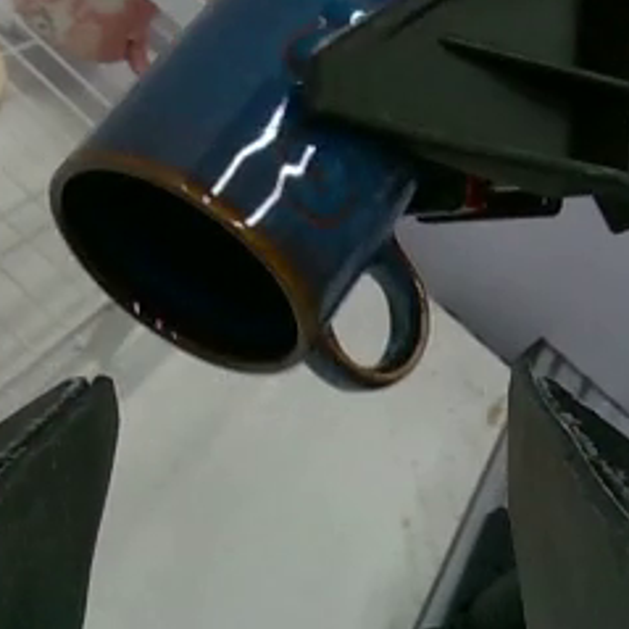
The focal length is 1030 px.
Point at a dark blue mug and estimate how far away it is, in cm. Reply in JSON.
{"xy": [225, 211], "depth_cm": 18.4}
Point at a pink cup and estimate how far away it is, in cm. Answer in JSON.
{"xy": [85, 9], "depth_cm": 61.9}
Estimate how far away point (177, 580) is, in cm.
50.4
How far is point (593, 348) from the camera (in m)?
0.81
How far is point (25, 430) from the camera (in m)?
0.12
